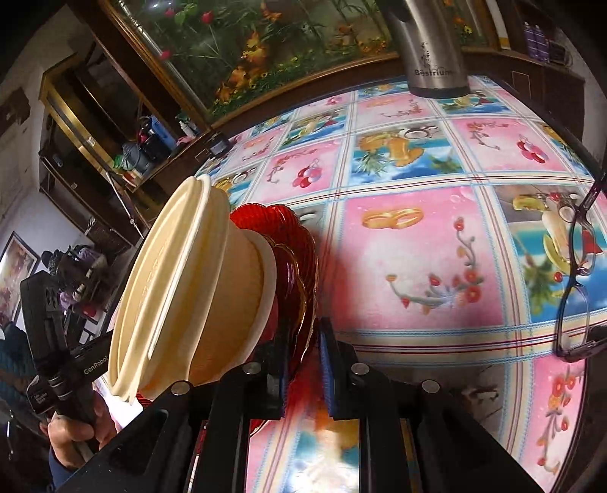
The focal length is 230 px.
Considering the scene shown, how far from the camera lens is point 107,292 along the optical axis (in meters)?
2.427

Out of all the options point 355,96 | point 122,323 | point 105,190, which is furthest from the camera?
point 105,190

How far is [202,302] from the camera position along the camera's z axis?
0.275 ft

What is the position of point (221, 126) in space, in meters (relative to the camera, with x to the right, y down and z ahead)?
(-0.491, -0.849, 1.223)

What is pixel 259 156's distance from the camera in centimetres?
40.2

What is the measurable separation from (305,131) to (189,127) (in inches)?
52.86

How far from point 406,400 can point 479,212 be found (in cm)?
16.2

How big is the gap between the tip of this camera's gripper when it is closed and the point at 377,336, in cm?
5.0

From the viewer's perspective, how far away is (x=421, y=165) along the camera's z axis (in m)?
0.203

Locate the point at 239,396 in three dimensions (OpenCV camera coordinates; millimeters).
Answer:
(-18, 41, 62)

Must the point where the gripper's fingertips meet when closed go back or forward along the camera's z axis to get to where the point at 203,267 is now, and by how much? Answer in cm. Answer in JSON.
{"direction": "back", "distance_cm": 4.3}

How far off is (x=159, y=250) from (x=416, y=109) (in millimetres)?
392

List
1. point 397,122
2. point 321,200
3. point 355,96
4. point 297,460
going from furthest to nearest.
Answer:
point 355,96 > point 397,122 > point 321,200 > point 297,460

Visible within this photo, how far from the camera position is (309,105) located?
0.471 metres

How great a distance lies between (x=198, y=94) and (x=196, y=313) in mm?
1623

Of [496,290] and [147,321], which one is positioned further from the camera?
[496,290]

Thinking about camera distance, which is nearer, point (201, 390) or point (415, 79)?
point (201, 390)

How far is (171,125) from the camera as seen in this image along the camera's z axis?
48.68 inches

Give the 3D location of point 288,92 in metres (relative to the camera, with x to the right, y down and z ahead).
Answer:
(-0.061, -0.889, 0.989)

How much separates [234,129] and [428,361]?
150.4 centimetres

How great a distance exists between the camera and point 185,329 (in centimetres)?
8.0

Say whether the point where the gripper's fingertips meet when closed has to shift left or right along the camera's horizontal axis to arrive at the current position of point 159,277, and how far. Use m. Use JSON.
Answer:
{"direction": "left", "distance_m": 0.055}

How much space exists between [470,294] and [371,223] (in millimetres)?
102

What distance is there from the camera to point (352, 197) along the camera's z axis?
220 millimetres

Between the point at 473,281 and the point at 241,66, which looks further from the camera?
the point at 241,66

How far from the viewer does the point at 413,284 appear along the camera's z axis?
0.475 feet

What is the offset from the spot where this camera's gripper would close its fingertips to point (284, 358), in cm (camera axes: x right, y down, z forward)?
(-0.7, 0.0, -4.5)
